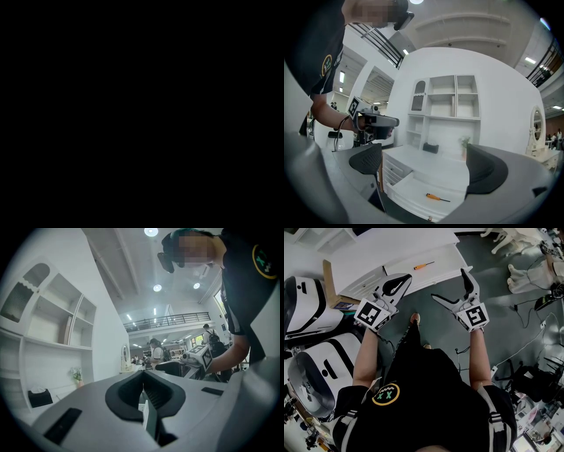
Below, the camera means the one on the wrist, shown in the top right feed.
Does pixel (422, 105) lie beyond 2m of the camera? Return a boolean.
false
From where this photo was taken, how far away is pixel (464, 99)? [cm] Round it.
Pixel (464, 99) sits about 92cm away.
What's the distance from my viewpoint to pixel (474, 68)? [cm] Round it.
About 99cm.
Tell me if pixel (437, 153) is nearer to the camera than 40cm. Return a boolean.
false
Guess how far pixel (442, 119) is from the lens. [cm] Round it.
I'd say 103cm.
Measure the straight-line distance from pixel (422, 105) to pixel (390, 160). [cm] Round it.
79cm
